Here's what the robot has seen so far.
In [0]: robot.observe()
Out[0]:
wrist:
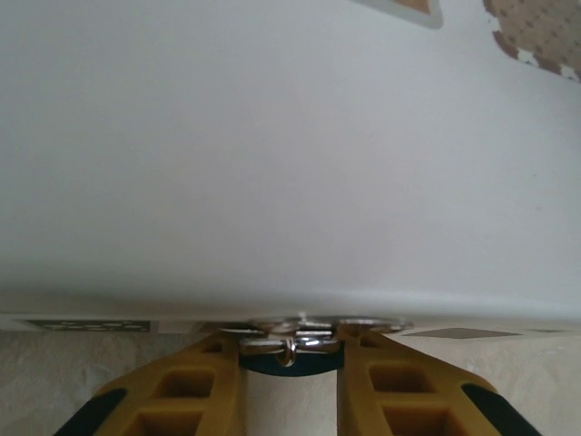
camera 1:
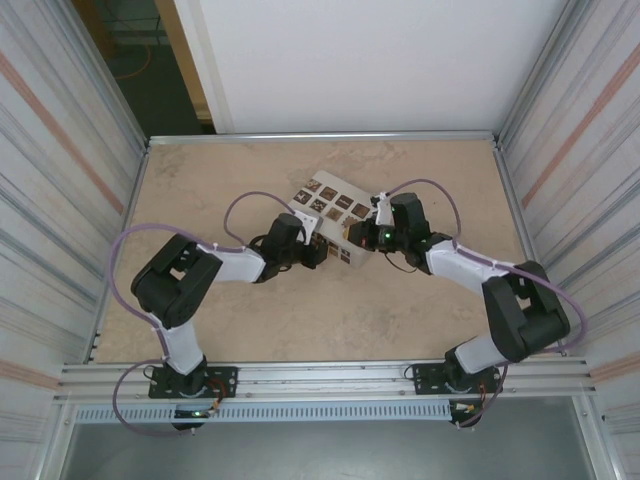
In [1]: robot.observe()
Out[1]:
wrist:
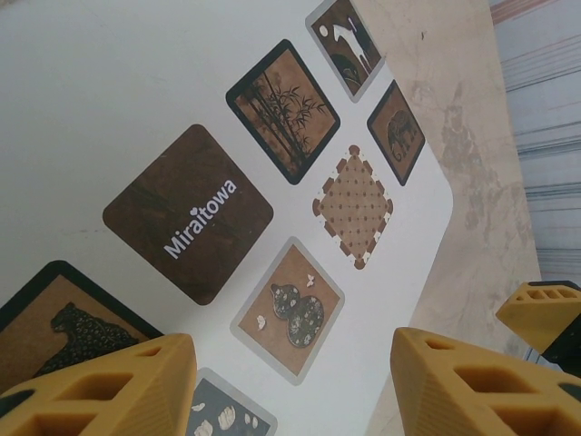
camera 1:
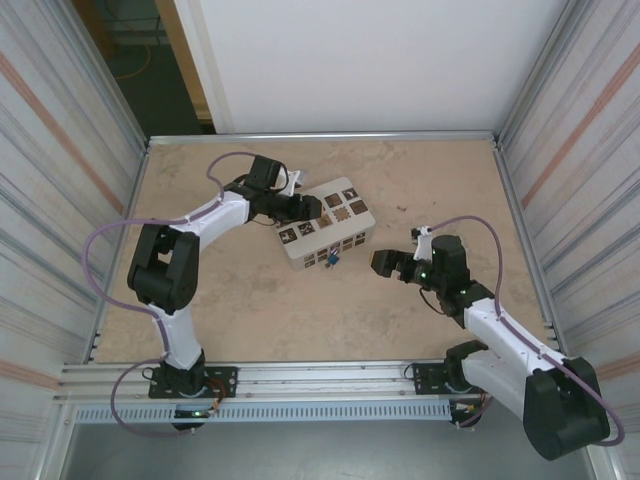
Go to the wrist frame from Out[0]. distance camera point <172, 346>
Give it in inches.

roughly 4.2in

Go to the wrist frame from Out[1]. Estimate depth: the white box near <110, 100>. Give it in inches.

roughly 3.4in

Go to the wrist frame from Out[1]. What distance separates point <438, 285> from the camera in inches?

roughly 14.1in

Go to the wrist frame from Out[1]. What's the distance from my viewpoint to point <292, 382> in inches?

roughly 4.7in

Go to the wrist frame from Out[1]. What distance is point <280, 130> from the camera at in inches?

roughly 4.7in

